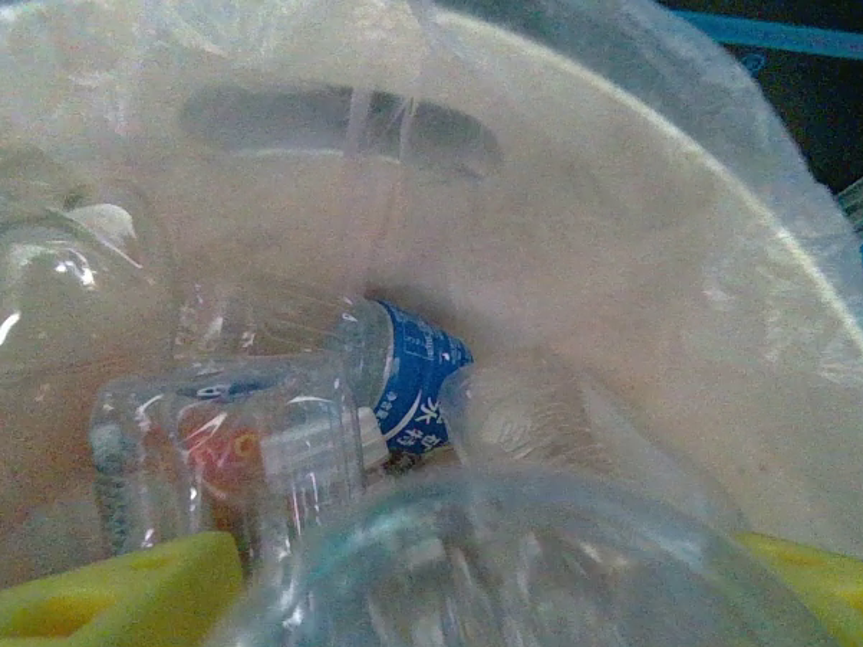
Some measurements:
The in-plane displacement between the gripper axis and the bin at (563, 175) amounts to 2.6 centimetres right and 4.8 centimetres up.
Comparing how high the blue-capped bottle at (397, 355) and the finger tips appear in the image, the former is higher.
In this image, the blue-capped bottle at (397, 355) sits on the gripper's left.
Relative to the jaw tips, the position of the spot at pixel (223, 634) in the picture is lower.
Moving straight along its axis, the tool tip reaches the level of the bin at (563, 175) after 8.8 centimetres.
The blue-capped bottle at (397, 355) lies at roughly 22.9 centimetres from the camera.
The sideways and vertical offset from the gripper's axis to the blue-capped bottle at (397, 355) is 2.8 centimetres left and 3.1 centimetres down.
